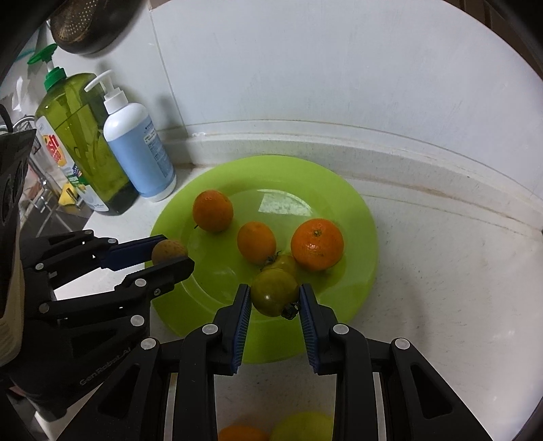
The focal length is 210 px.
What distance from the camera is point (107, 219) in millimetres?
251

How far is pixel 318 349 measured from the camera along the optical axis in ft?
0.228

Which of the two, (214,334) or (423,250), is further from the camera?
(423,250)

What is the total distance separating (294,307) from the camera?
0.358 ft

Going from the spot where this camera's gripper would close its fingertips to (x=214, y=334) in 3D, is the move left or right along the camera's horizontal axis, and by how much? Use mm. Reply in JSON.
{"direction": "left", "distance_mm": 25}

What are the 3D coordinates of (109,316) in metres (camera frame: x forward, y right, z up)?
(0.072, -0.081, -0.041)

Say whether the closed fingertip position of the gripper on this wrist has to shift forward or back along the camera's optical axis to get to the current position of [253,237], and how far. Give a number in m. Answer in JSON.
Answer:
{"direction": "forward", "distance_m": 0.039}

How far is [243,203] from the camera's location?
0.740 ft

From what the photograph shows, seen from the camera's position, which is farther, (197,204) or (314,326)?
(197,204)

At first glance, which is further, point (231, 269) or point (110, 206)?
point (110, 206)

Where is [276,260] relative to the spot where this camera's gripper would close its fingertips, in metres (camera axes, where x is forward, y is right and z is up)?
(0.027, 0.000, 0.016)

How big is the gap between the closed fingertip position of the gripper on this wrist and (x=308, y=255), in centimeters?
4.1

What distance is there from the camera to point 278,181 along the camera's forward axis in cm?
23.2

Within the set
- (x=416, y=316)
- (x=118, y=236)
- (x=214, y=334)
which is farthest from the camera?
(x=118, y=236)

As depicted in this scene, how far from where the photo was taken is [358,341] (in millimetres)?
67

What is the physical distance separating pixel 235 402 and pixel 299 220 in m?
0.175

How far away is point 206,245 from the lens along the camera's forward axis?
0.198 meters

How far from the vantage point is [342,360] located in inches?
2.48

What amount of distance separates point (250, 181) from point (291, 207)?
6.0 centimetres

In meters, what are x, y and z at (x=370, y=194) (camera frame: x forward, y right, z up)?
(0.226, 0.113, 0.046)

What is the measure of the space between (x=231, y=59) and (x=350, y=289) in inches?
9.89

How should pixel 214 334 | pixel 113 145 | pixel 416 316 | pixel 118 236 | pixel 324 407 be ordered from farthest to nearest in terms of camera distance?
pixel 118 236
pixel 113 145
pixel 416 316
pixel 324 407
pixel 214 334

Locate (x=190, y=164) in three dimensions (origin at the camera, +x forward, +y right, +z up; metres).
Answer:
(0.288, -0.127, 0.104)

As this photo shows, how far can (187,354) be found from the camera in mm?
61

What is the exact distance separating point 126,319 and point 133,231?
0.655 feet

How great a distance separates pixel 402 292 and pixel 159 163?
0.297 meters

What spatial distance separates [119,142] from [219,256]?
170mm
